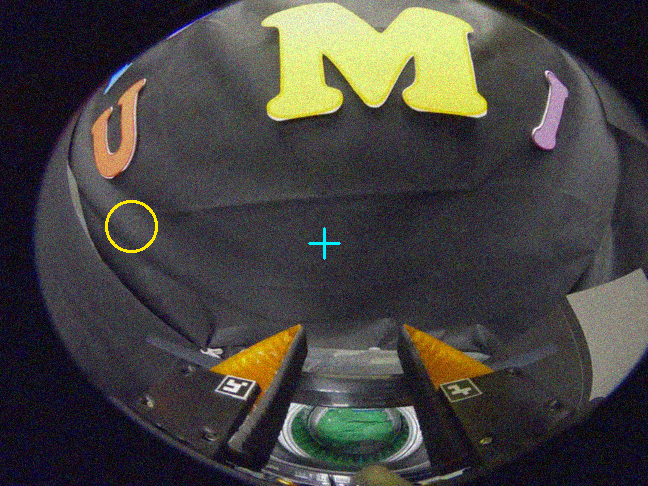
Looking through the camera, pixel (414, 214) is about 15.9 inches away.
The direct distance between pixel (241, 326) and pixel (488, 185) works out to 40.9 inches.
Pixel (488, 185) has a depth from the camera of 13.3 inches.
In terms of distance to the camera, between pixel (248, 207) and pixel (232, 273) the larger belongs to pixel (232, 273).
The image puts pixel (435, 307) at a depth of 26.0 inches.
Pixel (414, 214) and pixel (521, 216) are 12.4 inches apart.
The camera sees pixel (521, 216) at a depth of 14.8 inches.
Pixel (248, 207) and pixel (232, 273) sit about 10.6 inches from each other.
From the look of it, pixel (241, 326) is 33.6 inches from the camera.
